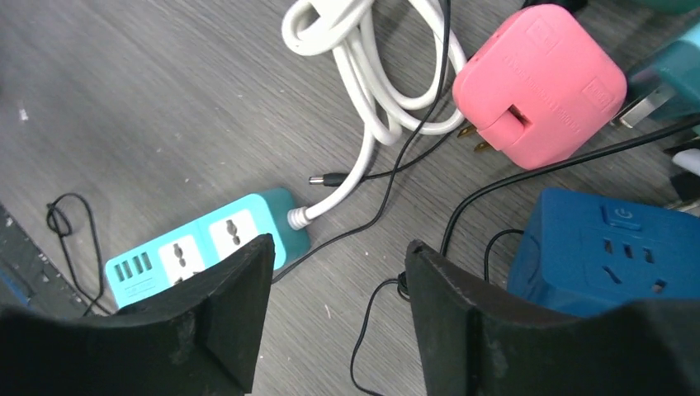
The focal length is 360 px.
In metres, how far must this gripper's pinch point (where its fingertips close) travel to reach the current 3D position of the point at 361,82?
0.088

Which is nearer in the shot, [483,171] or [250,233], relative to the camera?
[483,171]

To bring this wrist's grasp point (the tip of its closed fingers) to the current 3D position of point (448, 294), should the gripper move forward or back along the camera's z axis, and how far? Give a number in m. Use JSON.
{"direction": "back", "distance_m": 0.061}

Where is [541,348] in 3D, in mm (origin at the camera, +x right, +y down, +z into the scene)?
(27, 20, 48)

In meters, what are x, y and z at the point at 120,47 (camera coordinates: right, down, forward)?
(-0.175, -0.121, 0.276)

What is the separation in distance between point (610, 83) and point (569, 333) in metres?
0.158

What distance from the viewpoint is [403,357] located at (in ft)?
0.740

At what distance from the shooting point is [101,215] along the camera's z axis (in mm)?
307

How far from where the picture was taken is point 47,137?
1.047 feet

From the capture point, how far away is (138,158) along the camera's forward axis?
284 millimetres

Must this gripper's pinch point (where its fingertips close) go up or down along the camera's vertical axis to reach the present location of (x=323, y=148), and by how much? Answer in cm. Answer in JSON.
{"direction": "up", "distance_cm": 5.3}

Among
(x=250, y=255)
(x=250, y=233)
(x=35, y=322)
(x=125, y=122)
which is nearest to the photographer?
(x=35, y=322)

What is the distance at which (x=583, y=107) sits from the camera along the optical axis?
0.159 m

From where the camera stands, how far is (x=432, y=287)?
0.342ft

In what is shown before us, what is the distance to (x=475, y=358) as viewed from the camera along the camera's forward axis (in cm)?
7.1

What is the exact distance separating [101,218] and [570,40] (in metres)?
0.355

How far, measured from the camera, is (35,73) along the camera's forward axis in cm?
31.3

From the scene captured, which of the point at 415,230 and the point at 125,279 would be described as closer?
the point at 415,230

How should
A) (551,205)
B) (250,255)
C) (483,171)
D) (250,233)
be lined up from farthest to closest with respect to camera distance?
(250,233), (483,171), (551,205), (250,255)

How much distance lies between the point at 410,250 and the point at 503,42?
0.321 feet

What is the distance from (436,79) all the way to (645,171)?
0.110 m

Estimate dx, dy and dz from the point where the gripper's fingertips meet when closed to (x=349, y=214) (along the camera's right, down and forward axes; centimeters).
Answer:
(0.5, -1.1, 7.7)

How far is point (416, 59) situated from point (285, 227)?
0.406 ft

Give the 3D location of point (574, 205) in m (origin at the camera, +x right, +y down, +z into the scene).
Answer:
(0.096, 0.001, 0.149)

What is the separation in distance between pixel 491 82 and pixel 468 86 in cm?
1.0

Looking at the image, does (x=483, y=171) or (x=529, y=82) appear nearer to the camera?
(x=529, y=82)

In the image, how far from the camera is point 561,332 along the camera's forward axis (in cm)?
4.4
